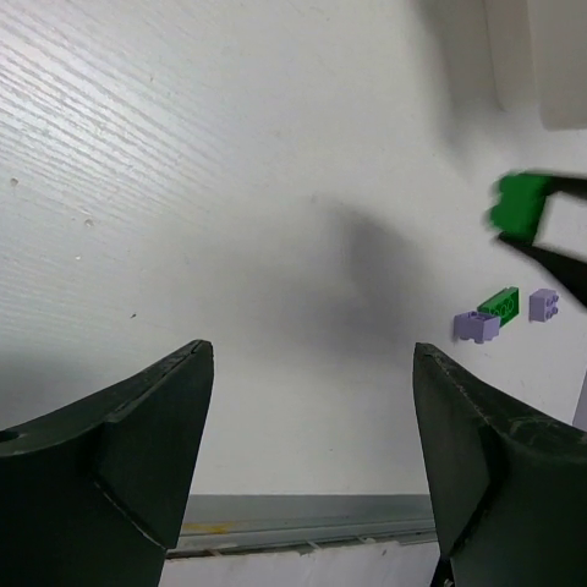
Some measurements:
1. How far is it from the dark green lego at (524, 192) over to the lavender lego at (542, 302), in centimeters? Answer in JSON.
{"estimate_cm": 35.5}
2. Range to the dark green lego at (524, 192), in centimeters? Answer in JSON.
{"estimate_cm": 25.4}
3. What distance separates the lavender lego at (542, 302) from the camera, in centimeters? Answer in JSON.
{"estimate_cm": 56.9}
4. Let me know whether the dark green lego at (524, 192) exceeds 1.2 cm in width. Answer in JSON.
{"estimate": true}
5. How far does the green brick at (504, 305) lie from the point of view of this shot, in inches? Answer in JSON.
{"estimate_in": 20.1}
